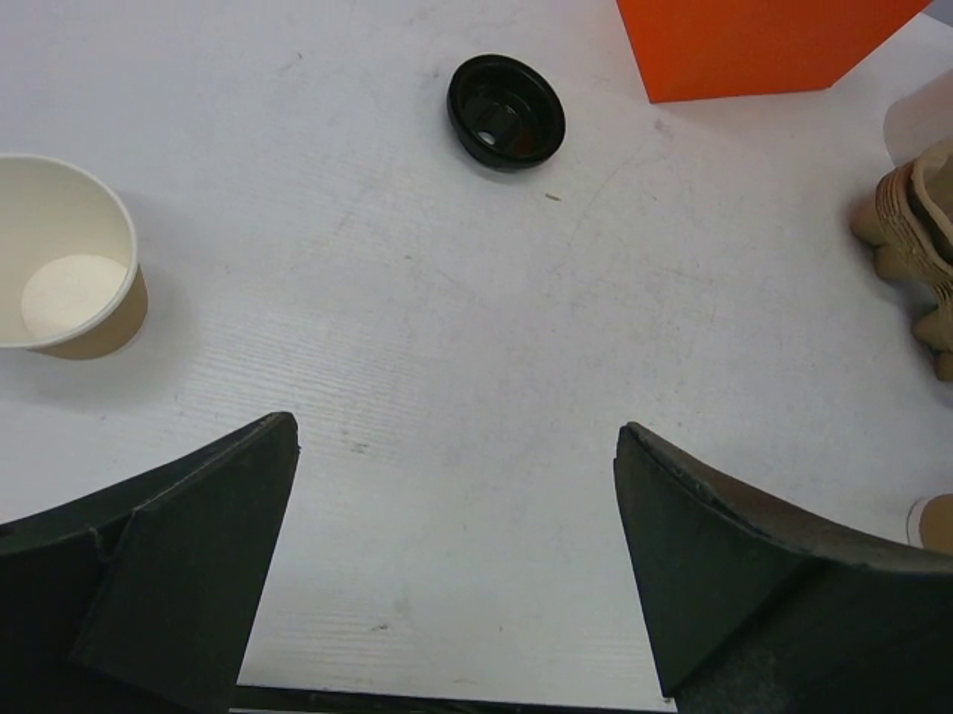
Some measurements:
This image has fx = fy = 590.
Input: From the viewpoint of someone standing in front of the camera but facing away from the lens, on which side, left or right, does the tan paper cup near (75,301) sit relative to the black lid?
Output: left
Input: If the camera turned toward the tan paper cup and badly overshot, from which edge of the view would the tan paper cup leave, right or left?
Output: right
